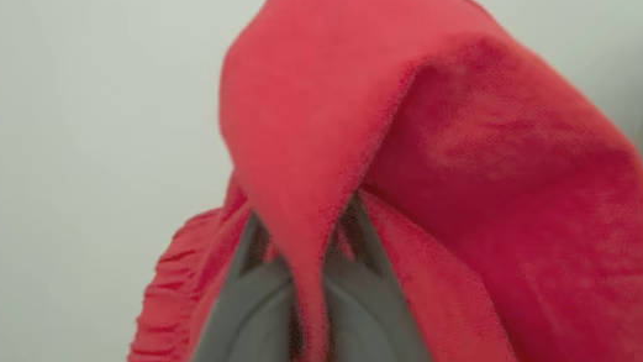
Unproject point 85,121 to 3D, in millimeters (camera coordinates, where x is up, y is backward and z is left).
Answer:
(60, -604, 238)

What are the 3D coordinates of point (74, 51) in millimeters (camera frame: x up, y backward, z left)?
(126, -576, 240)

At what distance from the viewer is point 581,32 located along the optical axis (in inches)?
30.61

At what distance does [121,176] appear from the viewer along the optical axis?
63.8 cm

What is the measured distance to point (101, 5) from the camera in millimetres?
569

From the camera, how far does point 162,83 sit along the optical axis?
61.6 cm

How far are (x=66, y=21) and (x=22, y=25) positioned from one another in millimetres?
39

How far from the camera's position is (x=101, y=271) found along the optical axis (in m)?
0.668

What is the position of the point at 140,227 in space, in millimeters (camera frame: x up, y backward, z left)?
(-51, -666, 200)

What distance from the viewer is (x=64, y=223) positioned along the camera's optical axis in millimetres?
634

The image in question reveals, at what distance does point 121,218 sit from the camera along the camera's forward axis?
0.654m

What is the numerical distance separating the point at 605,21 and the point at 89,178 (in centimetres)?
67.3

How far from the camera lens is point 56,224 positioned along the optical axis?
0.632 metres

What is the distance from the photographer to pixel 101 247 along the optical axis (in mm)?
659
